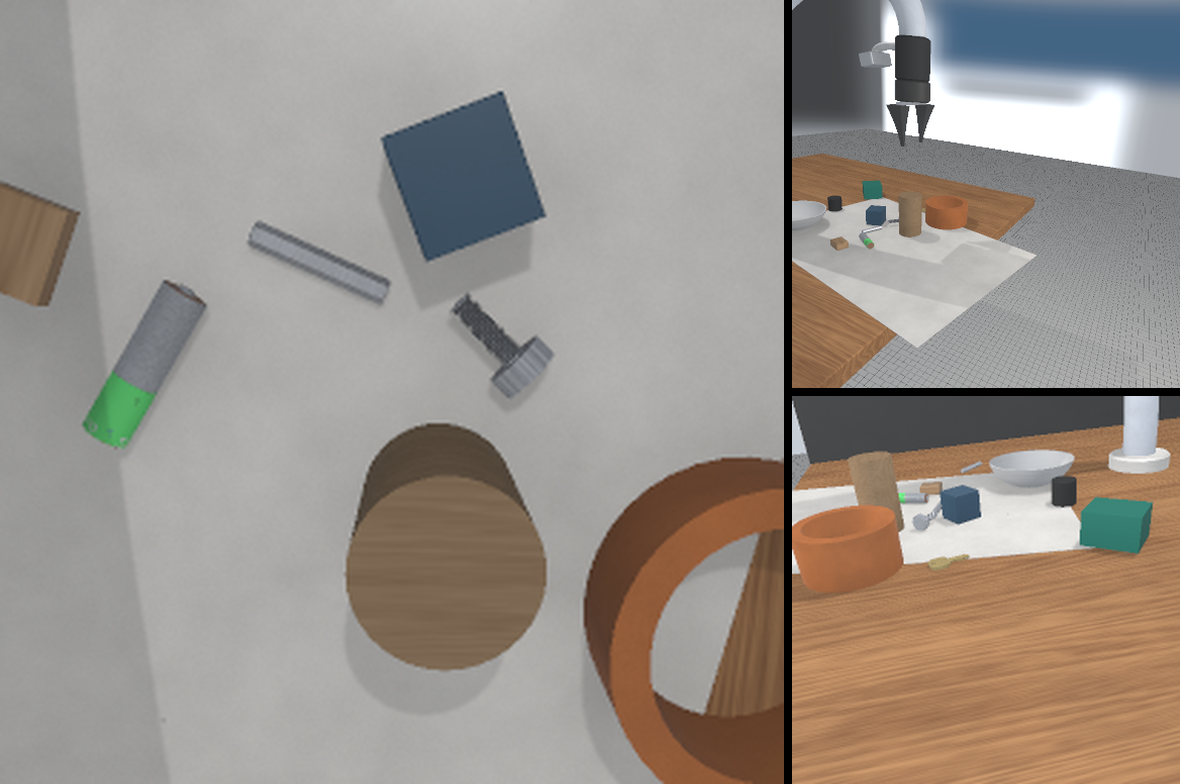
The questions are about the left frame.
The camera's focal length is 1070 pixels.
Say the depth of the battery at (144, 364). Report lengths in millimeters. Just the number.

319

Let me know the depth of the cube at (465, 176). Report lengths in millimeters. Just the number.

290

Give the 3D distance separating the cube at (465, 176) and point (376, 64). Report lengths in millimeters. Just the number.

54

